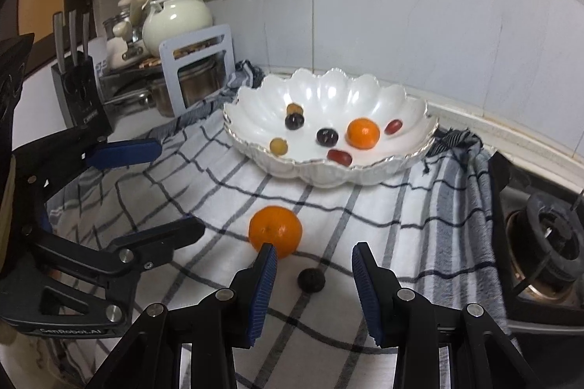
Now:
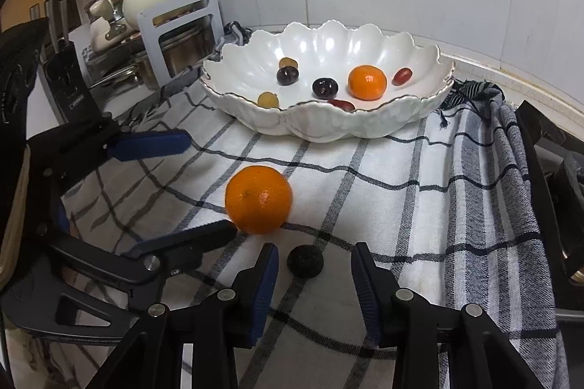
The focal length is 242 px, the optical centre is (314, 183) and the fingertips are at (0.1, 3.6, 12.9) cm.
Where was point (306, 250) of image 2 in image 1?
[312, 271]
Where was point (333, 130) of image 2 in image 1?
[335, 179]
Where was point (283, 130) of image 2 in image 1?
[293, 175]
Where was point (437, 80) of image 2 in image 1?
[422, 134]
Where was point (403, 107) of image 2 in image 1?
[391, 164]
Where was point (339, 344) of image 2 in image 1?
[336, 342]
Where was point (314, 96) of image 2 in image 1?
[318, 143]
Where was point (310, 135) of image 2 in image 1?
[315, 182]
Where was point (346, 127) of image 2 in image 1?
[345, 177]
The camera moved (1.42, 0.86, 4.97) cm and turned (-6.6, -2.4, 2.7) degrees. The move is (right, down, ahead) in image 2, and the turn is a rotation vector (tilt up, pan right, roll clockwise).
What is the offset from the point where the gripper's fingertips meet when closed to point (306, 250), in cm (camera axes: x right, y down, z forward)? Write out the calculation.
In image 1: (312, 271)
Lens distortion: small
With the camera's turn undone = (312, 271) rotated by (6.6, 2.4, -2.7) degrees = (325, 240)
Parallax in x = 325 - 306 = 19 px
Pixels from centre = 325 - 314 = 11 px
Depth = (focal length · move right - pixels from centre · move ahead) / parallax = (242 · 1.42 - 11 · 4.97) / 19 = (343.64 - 54.67) / 19 = 288.97 / 19 = 15.2 cm
Right of the camera = (x - centre x) · depth / focal length = (306 - 314) · 15.2 / 242 = -0.5 cm
Down from the camera = (y - centre y) · depth / focal length = (250 - 183) · 15.2 / 242 = 4.2 cm
From the fingertips = (right, down, depth) - fingertips = (-0.5, 4.2, 15.2) - (0.1, 3.6, 12.9) = (-0.6, 0.6, 2.3) cm
If I closed now, would that point be between the fingertips? no
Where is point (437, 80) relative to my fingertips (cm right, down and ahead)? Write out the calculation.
In image 1: (422, 134)
Lens distortion: too large to triangulate
Depth ≈ 21.7 cm
Right of the camera ≈ 13.1 cm
Down from the camera ≈ -11.0 cm
From the fingertips = (right, down, depth) - fingertips = (13.1, -11.0, 21.7) - (0.1, 3.6, 12.9) = (13.0, -14.6, 8.8) cm
If I closed now, would that point be between the fingertips? no
